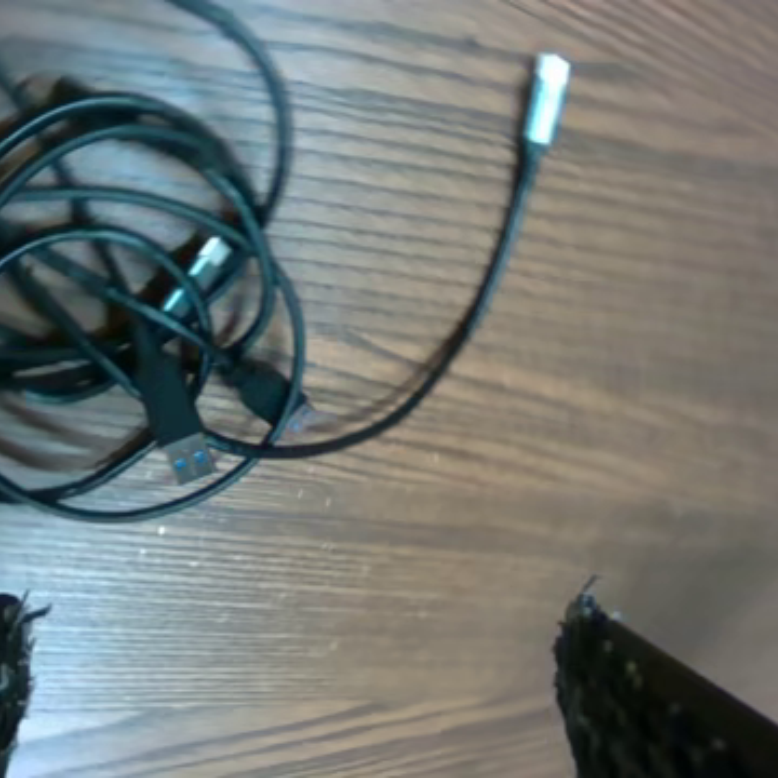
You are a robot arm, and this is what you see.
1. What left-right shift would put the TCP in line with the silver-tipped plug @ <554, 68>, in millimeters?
Right: 89 millimeters.
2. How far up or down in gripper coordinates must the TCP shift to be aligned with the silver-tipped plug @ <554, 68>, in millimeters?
Up: 66 millimeters.
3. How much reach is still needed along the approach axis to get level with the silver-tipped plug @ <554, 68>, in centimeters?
Approx. 20.3 centimeters.
